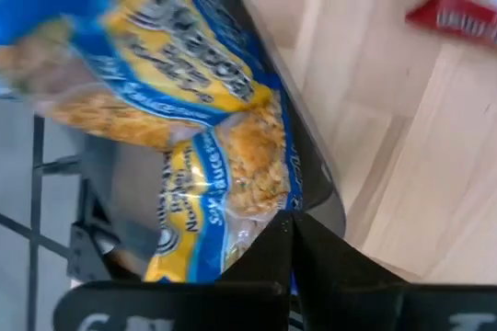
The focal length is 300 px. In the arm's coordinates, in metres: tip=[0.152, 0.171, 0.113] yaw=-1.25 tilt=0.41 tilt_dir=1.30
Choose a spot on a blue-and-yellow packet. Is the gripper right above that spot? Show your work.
Blue-and-yellow packet: at (213, 199)
Where the gripper would land: (330, 174)
Gap right in the picture ≈ -0.067 m
Gap up in the picture ≈ -0.010 m
Picture right, in the arm's axes = (cos(yaw), sin(yaw)) = (cos(-1.25), sin(-1.25)) = (0.315, -0.949)
Picture up, in the arm's axes = (-sin(yaw), cos(yaw)) = (0.949, 0.315)
Move = gap right × picture right + gap up × picture up = -0.067 × (0.315, -0.949) + (-0.010) × (0.949, 0.315) = (-0.031, 0.060) m
Target = tip + move = (0.152, 0.171) + (-0.031, 0.060) = (0.121, 0.231) m
Length of the move = √((-0.031)² + 0.060²) = 0.068 m
Lined up (within 0.02 m)? 0.068 ≥ 0.02, so no
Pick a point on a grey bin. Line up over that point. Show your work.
Grey bin: at (318, 199)
Where the gripper would land: (330, 174)
Gap right in the picture ≈ -0.009 m
Gap up in the picture ≈ -0.020 m
Picture right, in the arm's axes = (cos(yaw), sin(yaw)) = (cos(-1.25), sin(-1.25)) = (0.315, -0.949)
Picture up, in the arm's axes = (-sin(yaw), cos(yaw)) = (0.949, 0.315)
Move = gap right × picture right + gap up × picture up = -0.009 × (0.315, -0.949) + (-0.020) × (0.949, 0.315) = (-0.022, 0.002) m
Target = tip + move = (0.152, 0.171) + (-0.022, 0.002) = (0.130, 0.173) m
Length of the move = √((-0.022)² + 0.002²) = 0.022 m
Lined up to begin with (within 0.02 m)? 0.022 ≥ 0.02, so no
